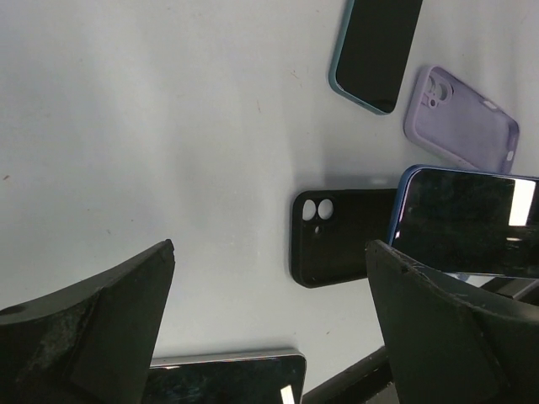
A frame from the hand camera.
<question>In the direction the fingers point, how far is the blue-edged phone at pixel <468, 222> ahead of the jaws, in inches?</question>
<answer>about 1.7 inches</answer>
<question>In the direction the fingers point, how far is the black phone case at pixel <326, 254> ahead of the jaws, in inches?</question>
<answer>about 2.2 inches</answer>
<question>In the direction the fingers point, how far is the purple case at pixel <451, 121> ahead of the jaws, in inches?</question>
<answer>about 7.4 inches</answer>
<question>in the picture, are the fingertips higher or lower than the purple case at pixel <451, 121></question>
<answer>lower</answer>
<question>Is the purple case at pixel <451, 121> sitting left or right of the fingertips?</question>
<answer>right</answer>
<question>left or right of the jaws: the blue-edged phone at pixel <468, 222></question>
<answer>right</answer>
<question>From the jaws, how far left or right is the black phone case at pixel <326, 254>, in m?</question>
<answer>right 0.046 meters</answer>
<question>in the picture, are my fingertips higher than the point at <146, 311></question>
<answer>yes</answer>
